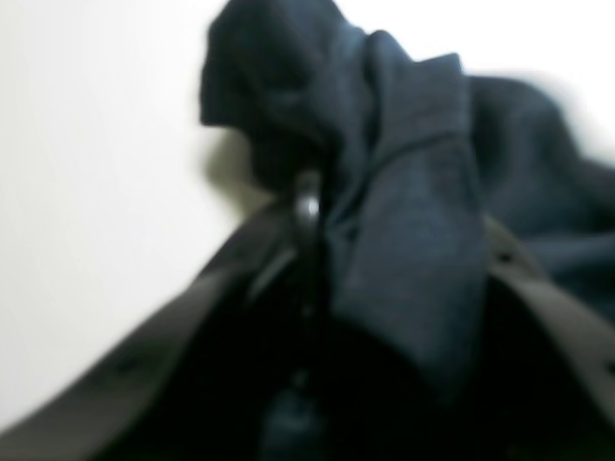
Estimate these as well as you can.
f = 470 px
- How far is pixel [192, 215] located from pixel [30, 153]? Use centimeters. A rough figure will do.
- Approx. 6 centimeters
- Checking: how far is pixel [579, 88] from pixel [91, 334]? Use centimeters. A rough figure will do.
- Approx. 18 centimeters
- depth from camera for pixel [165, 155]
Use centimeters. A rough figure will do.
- Approx. 17 centimeters
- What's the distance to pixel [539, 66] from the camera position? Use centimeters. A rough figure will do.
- Approx. 15 centimeters
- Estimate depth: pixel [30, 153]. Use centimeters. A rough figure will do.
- Approx. 17 centimeters
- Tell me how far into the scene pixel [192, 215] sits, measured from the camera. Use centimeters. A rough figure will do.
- Approx. 16 centimeters
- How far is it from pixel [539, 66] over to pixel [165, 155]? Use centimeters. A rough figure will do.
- Approx. 13 centimeters
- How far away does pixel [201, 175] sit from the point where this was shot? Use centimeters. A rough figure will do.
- Approx. 16 centimeters
